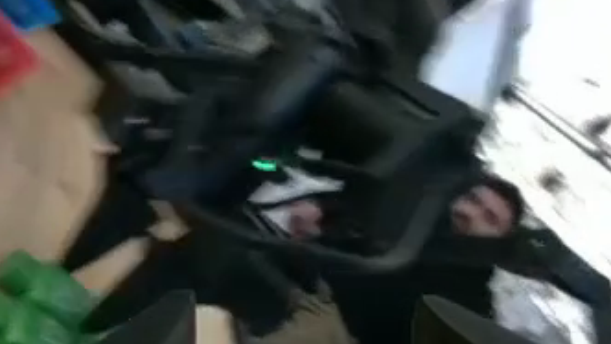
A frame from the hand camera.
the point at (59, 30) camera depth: 0.682 meters
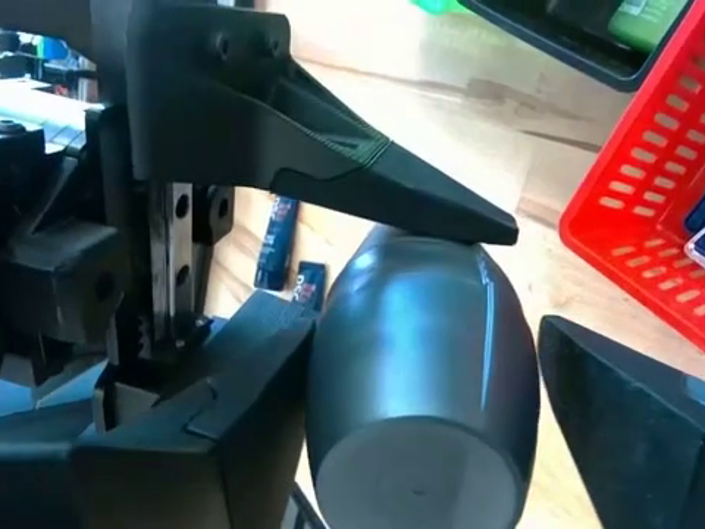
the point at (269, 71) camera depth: 0.116 meters
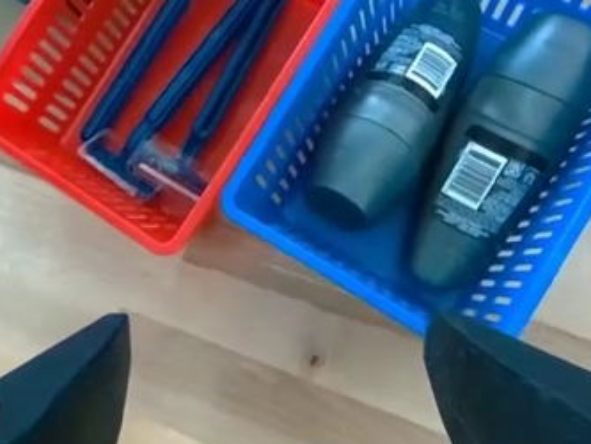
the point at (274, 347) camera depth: 0.261 meters
